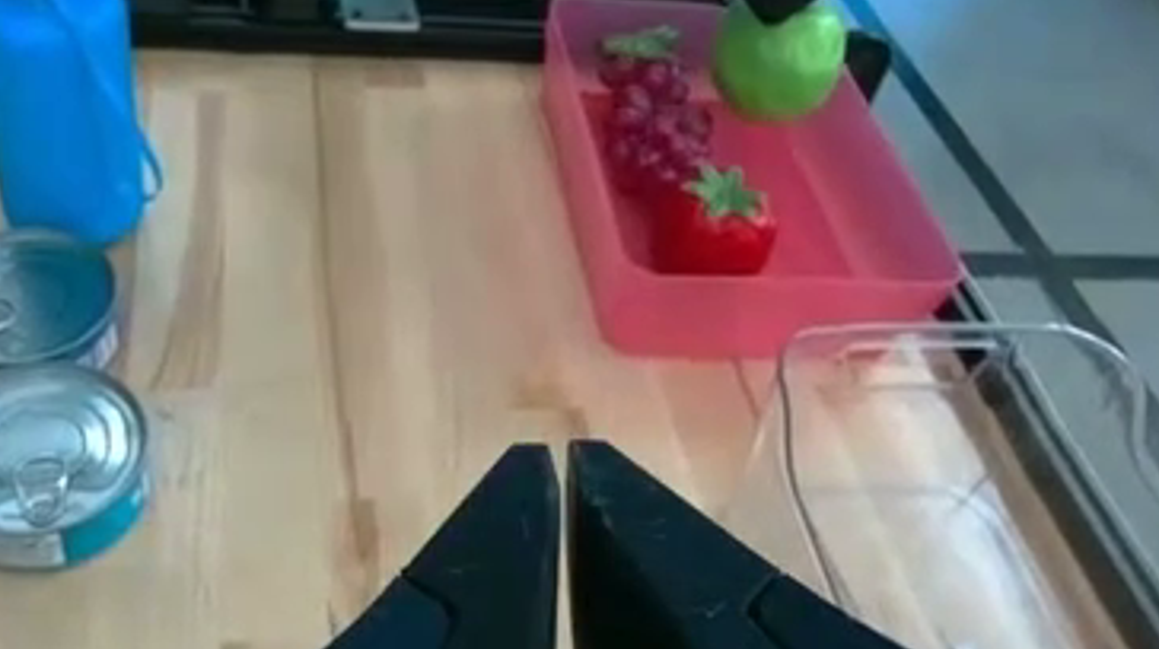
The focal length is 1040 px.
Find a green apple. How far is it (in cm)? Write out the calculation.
Location: (775, 58)
Edge pixels: (713, 57), (840, 67)
Apparent size = sqrt((840 - 713)**2 + (67 - 57)**2) = 127 px
Actual size ~ 7.0 cm
Distance from the camera = focal length * actual size / apparent size = 1040 * 7.0 / 127 = 57.3 cm
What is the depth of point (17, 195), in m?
0.509
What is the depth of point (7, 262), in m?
0.486
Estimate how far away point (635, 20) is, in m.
0.677
